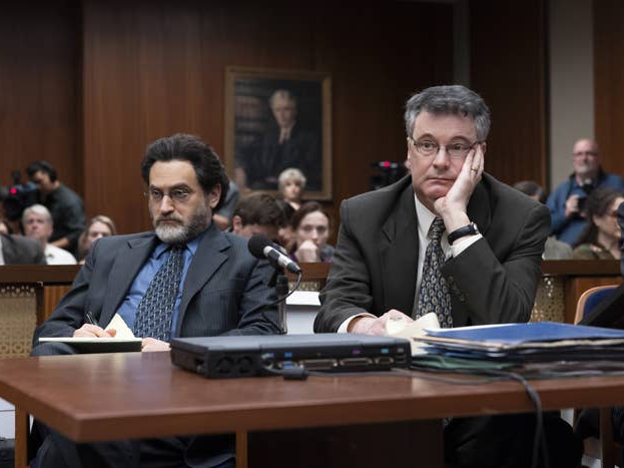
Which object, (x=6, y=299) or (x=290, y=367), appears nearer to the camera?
(x=290, y=367)

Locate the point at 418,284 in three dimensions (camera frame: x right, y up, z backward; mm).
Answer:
(269, -127, -2580)

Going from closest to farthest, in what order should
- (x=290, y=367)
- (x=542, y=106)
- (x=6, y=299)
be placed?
(x=290, y=367), (x=6, y=299), (x=542, y=106)

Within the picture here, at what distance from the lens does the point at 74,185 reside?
10.7 metres

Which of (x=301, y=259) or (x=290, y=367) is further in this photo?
(x=301, y=259)

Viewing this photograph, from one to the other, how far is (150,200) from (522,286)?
138 cm

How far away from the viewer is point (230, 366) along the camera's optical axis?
165cm

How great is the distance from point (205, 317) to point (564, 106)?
7605mm

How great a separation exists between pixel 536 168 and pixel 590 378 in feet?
29.1

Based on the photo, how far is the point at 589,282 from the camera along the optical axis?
4.41 meters

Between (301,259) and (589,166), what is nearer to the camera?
(301,259)

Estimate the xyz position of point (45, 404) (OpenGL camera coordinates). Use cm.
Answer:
(-36, -23, -139)

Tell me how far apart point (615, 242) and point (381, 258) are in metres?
3.42

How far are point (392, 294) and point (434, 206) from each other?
0.25 meters

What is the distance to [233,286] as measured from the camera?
308 centimetres

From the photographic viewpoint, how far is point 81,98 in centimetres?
1045

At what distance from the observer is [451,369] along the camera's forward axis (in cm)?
169

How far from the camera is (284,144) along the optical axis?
36.2 ft

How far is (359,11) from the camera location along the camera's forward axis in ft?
37.6

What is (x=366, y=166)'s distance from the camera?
11486mm

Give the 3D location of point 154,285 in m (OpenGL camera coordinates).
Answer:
(-0.48, -0.16, -3.10)

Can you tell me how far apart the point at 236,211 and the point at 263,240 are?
2.59m

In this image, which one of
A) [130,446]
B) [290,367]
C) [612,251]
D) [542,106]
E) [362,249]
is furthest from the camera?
[542,106]
